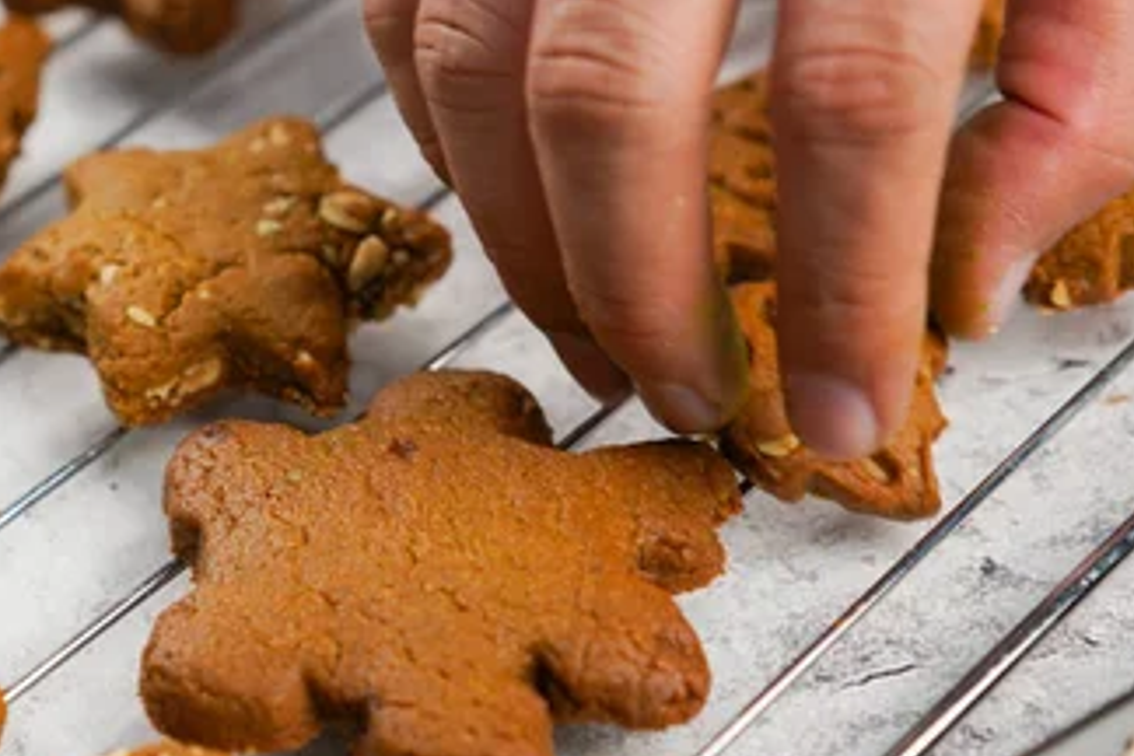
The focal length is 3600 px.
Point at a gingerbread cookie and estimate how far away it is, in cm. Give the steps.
Position in the image: (435, 589)
Edge pixels: (162, 617), (722, 561)
Apparent span = sqrt((722 - 162)^2 + (617 - 561)^2) = 563 px
Actual span: about 5.9 cm
Distance from the camera = focal length * actual span / apparent span = 3600 * 5.9 / 563 = 37.7 cm
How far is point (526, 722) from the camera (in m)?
0.36
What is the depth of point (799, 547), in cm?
39.9
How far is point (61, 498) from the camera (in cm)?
41.7
